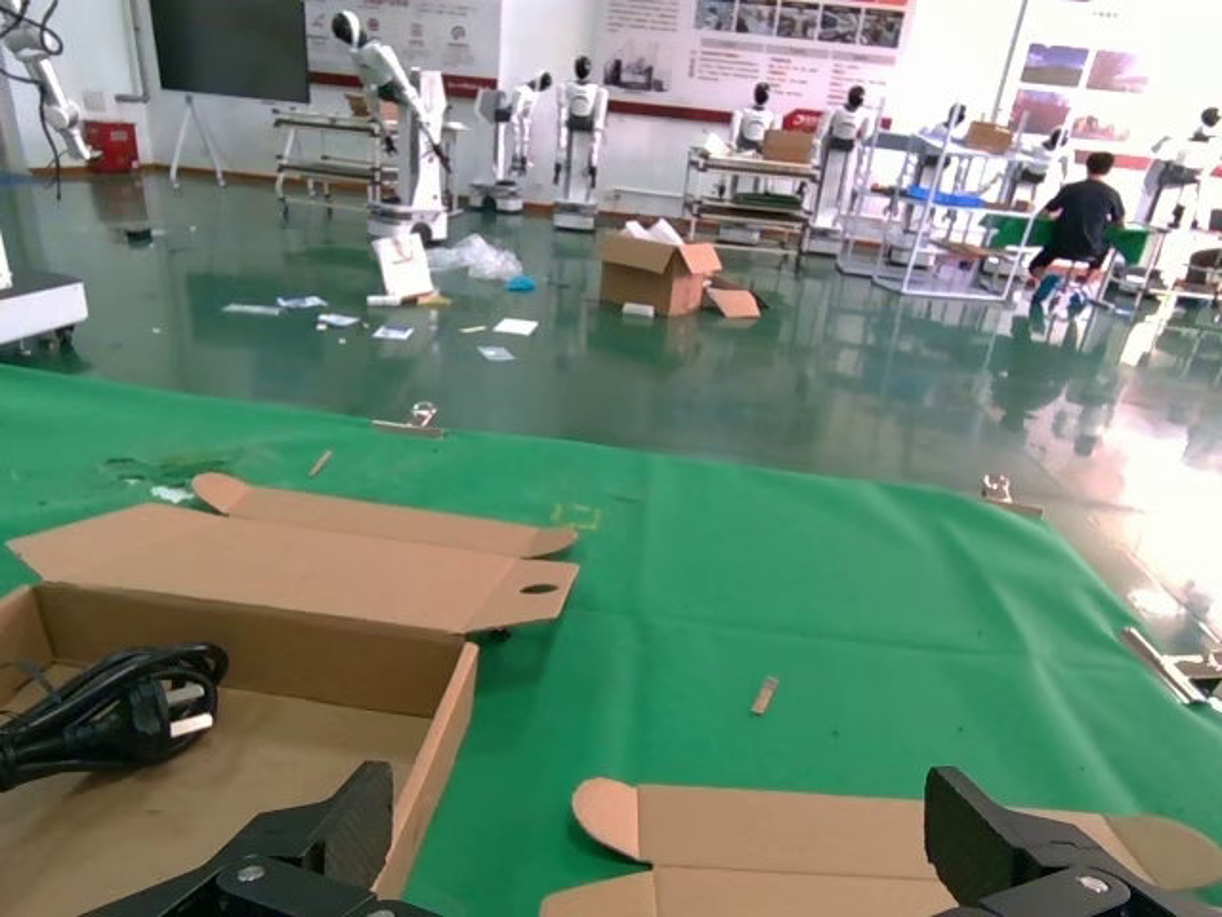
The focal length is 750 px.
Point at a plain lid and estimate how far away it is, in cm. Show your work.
Pixel: (159, 549)
Edges: (38, 534), (563, 603)
Size in pixels = √((563 − 38)² + (603 − 534)²) = 530 px
Actual size ≈ 31.7 cm
Distance = focal length × actual size / size in pixels = 750 × 31.7 / 530 = 44.9 cm
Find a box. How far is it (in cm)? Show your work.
Pixel: (659, 276)
Edges: (603, 270), (703, 281)
Size in pixels = √((703 − 603)² + (281 − 270)²) = 101 px
Actual size ≈ 55.6 cm
Distance = focal length × actual size / size in pixels = 750 × 55.6 / 101 = 412.9 cm
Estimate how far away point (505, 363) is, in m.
3.275
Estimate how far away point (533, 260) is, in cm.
500.8
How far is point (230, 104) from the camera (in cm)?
577.6
